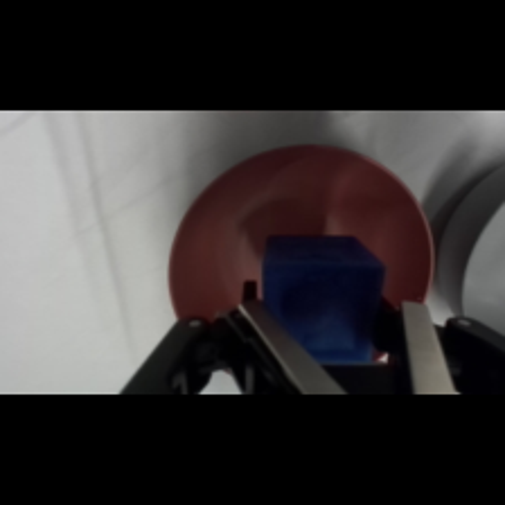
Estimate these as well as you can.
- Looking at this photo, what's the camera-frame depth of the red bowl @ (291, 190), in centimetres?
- 21.4 centimetres
